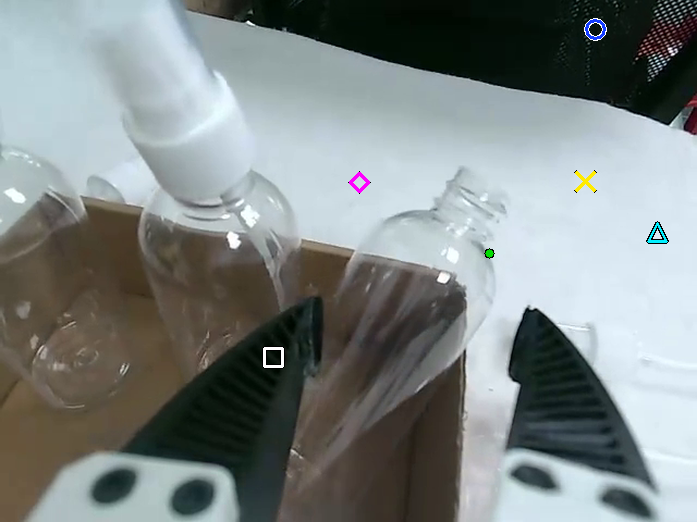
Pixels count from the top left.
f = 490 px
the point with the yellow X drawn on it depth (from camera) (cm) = 31.4
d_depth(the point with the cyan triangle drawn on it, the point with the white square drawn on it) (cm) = 17.5
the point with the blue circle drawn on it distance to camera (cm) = 45.9
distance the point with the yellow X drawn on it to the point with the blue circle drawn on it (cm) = 23.3
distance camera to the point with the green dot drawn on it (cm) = 26.1
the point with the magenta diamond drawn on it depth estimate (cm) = 29.3
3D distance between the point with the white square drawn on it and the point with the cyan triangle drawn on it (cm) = 26.3
